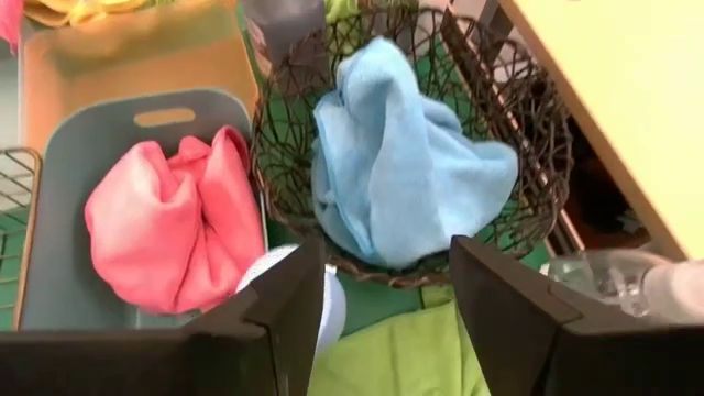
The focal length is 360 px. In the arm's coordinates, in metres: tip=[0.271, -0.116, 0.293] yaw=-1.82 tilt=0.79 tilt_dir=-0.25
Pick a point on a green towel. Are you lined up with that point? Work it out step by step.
Green towel: at (404, 358)
Where the gripper would land if it went straight down: (360, 333)
Error right in the picture: about 0.044 m
Error up in the picture: about -0.025 m
Picture right, in the arm's axes = (cos(yaw), sin(yaw)) = (cos(-1.82), sin(-1.82)) = (-0.247, -0.969)
Picture up, in the arm's axes = (-sin(yaw), cos(yaw)) = (0.969, -0.247)
Move = error right * picture right + error up * picture up = 0.044 * (-0.247, -0.969) + (-0.025) * (0.969, -0.247) = (-0.035, -0.036) m
Target = tip + move = (0.271, -0.116) + (-0.035, -0.036) = (0.236, -0.152) m
Distance to move = sqrt((-0.035)^2 + (-0.036)^2) = 0.050 m
Lined up (within 0.02 m)? 0.050 >= 0.02, so no
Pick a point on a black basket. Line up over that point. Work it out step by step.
Black basket: at (480, 73)
Where the gripper would land if it went straight down: (360, 333)
Error right in the picture: about 0.148 m
Error up in the picture: about 0.294 m
Picture right, in the arm's axes = (cos(yaw), sin(yaw)) = (cos(-1.82), sin(-1.82)) = (-0.247, -0.969)
Picture up, in the arm's axes = (-sin(yaw), cos(yaw)) = (0.969, -0.247)
Move = error right * picture right + error up * picture up = 0.148 * (-0.247, -0.969) + 0.294 * (0.969, -0.247) = (0.248, -0.216) m
Target = tip + move = (0.271, -0.116) + (0.248, -0.216) = (0.519, -0.332) m
Distance to move = sqrt(0.248^2 + (-0.216)^2) = 0.329 m
Lined up to begin with (within 0.02 m)? 0.329 >= 0.02, so no
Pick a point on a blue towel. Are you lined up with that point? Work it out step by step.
Blue towel: at (414, 185)
Where the gripper would land if it went straight down: (360, 333)
Error right in the picture: about 0.035 m
Error up in the picture: about 0.088 m
Picture right, in the arm's axes = (cos(yaw), sin(yaw)) = (cos(-1.82), sin(-1.82)) = (-0.247, -0.969)
Picture up, in the arm's axes = (-sin(yaw), cos(yaw)) = (0.969, -0.247)
Move = error right * picture right + error up * picture up = 0.035 * (-0.247, -0.969) + 0.088 * (0.969, -0.247) = (0.077, -0.056) m
Target = tip + move = (0.271, -0.116) + (0.077, -0.056) = (0.348, -0.172) m
Distance to move = sqrt(0.077^2 + (-0.056)^2) = 0.095 m
Lined up (within 0.02 m)? 0.095 >= 0.02, so no
